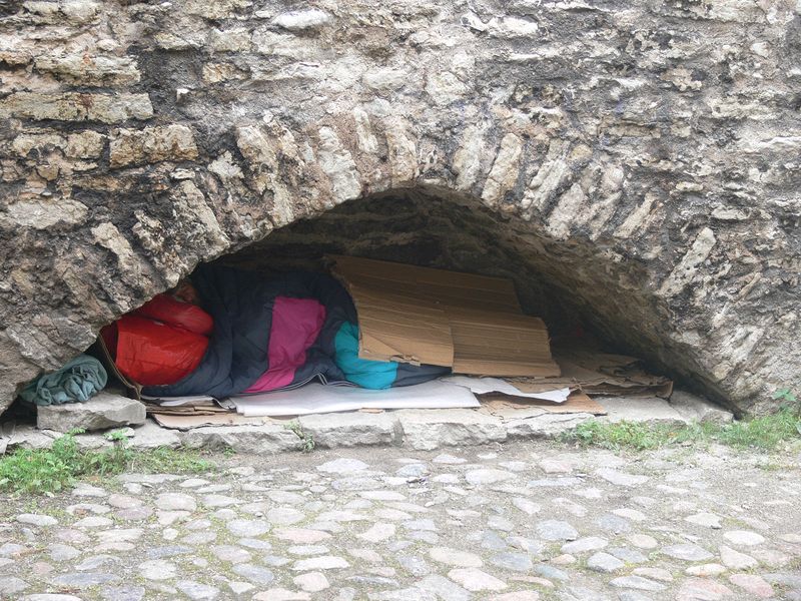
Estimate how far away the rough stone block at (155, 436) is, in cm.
395.5
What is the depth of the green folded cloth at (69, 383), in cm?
388.1
